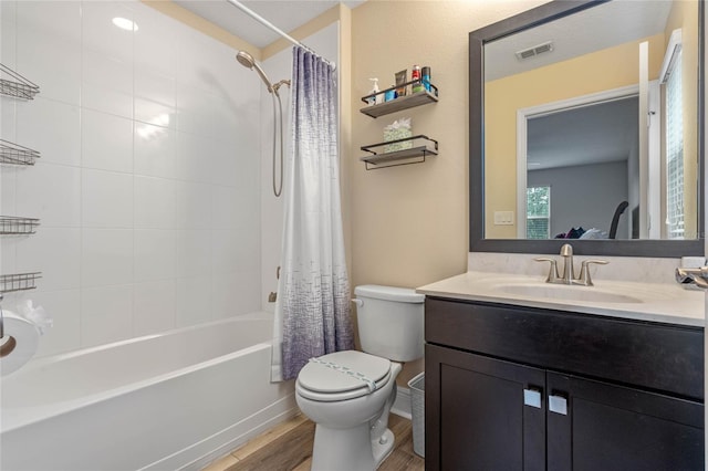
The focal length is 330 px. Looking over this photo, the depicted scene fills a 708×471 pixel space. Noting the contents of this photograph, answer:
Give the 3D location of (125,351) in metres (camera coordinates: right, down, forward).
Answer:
(-1.23, 0.62, 1.78)

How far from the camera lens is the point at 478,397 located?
3.54 ft

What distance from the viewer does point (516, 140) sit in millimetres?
1523

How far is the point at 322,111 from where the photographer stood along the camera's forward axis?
189 centimetres

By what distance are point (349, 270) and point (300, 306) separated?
433mm

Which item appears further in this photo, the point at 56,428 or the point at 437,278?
the point at 437,278

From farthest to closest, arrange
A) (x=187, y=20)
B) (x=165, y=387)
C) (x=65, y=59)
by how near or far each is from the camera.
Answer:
(x=187, y=20) → (x=65, y=59) → (x=165, y=387)

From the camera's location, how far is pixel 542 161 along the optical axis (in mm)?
1458

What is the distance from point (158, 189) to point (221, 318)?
939 mm

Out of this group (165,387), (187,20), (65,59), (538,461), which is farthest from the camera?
(187,20)

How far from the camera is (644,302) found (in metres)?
0.97

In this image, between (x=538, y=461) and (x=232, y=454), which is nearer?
(x=538, y=461)

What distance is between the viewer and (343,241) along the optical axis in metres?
1.96

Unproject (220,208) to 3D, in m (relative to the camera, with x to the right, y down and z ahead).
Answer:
(-0.93, -0.19, 2.29)

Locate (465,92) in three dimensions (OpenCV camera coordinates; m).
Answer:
(0.55, -0.71, 1.65)

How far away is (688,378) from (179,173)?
2408 mm

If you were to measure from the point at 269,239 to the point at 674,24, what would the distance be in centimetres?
236

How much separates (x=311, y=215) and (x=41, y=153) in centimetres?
130

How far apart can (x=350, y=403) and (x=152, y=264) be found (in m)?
1.45

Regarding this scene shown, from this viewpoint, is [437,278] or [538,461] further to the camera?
[437,278]

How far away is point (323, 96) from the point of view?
6.27 feet

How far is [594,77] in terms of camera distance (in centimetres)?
134

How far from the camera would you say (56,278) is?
1.61m
